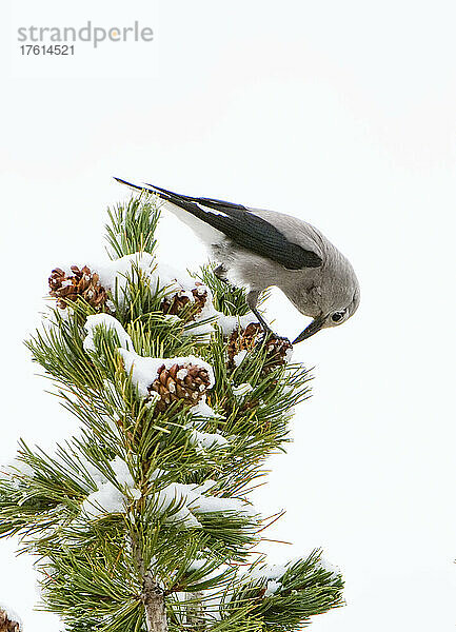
The estimated width of the pine cone at (179, 384) is 4.2 cm.
